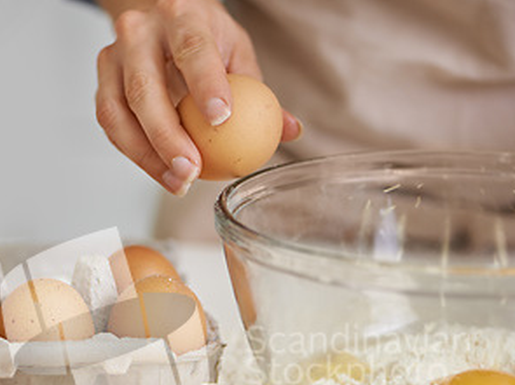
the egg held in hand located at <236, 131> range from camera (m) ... 0.682
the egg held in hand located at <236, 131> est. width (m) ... 0.050
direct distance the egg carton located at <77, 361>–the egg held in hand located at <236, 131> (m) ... 0.140
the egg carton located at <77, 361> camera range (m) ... 0.637
